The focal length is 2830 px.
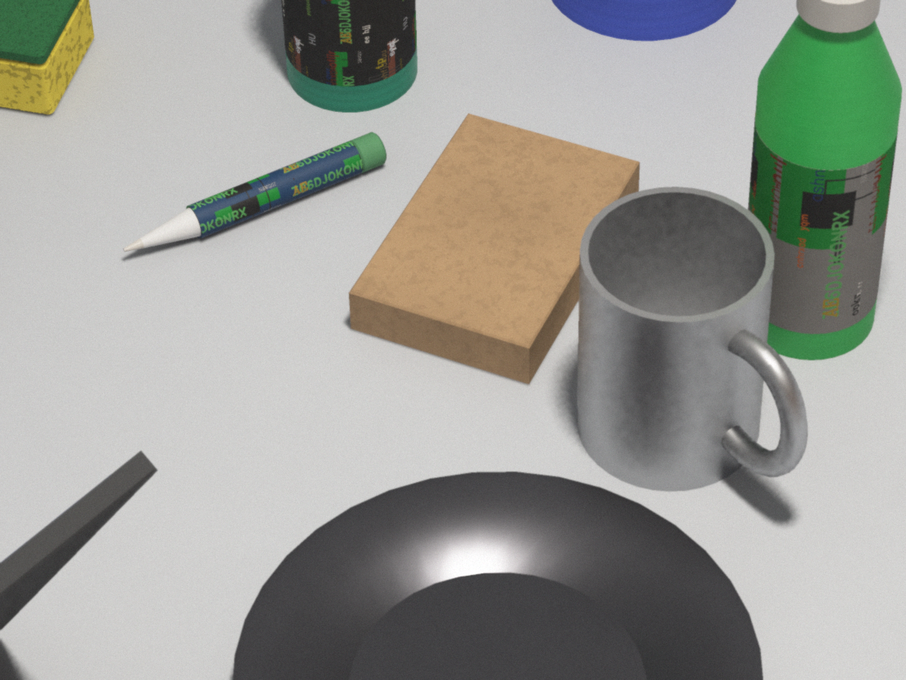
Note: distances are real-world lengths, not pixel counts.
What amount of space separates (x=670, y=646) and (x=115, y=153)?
13.93 inches

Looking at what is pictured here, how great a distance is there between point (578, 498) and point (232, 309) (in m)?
0.178

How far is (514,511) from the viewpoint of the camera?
3.446ft

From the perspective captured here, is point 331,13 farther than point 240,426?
Yes

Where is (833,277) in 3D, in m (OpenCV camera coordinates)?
(0.146, -0.024, 1.084)

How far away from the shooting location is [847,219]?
106.3 cm

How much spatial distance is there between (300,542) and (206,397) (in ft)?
0.319

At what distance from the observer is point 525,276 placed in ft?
3.680

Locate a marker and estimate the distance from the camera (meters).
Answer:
(269, 191), 1.173 meters

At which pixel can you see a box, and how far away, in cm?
(490, 248), 113.3 cm

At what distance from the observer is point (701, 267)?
107.7cm

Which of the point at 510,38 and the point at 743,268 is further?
the point at 510,38

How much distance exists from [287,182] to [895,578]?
1.013 ft

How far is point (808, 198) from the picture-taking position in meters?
1.056

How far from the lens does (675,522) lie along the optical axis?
1.060 metres

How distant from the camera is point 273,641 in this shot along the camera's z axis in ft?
3.310

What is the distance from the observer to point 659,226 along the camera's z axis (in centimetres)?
106.4

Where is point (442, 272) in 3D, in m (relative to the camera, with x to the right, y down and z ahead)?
(-0.004, -0.027, 1.124)

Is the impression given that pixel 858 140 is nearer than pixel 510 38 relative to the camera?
Yes
